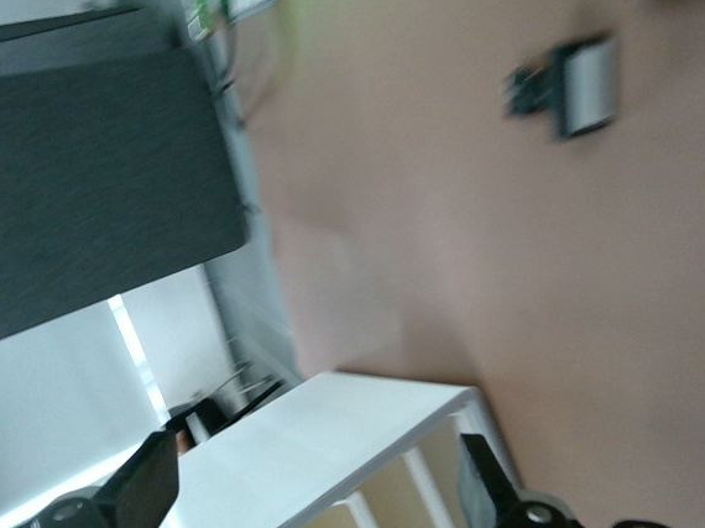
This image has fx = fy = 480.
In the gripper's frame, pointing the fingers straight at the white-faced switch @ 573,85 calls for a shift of 13 cm right and 16 cm up.
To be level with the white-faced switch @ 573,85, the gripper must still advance 10 cm.
